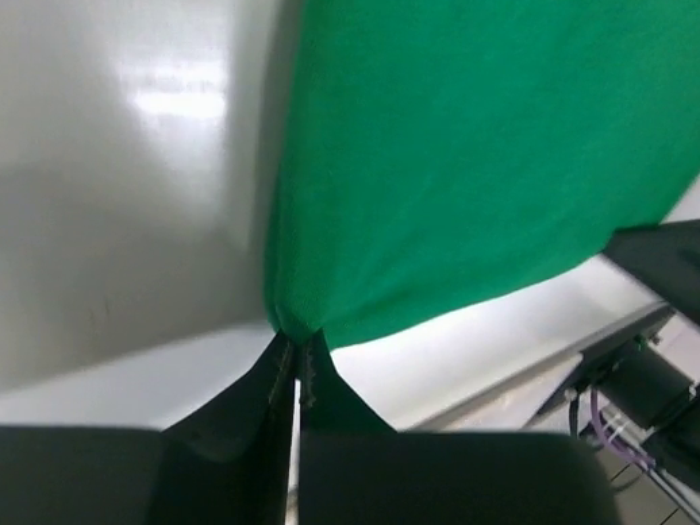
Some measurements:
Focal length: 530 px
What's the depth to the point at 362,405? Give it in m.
0.089 metres
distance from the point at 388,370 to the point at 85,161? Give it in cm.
17.1 centimetres
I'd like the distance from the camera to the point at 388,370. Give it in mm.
236 millimetres
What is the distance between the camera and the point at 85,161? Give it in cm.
9.2 centimetres
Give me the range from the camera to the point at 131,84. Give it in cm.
8.8 centimetres
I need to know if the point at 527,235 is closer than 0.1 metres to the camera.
nope
